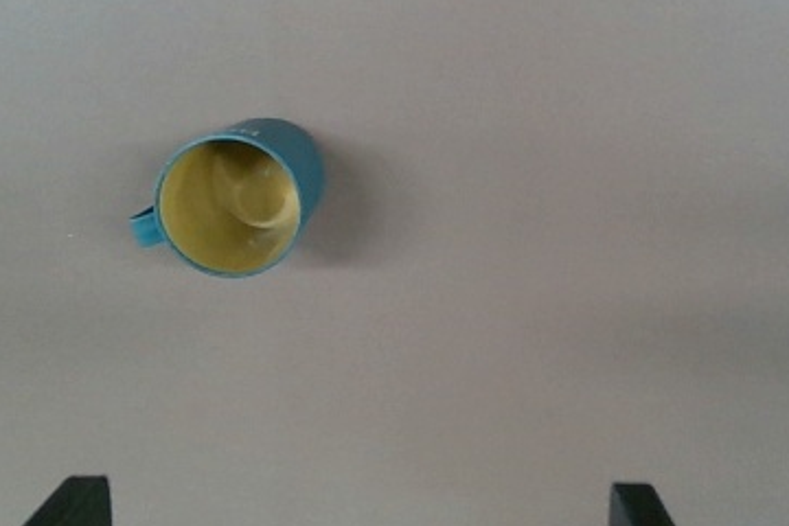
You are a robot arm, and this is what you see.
- Which border of the frame, left or right, lies nearest the handle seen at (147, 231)?
= left
- Suppose the cup and a cup placed at the exact middle of the image trade positions. Which way does the cup travel, left or right?
= right
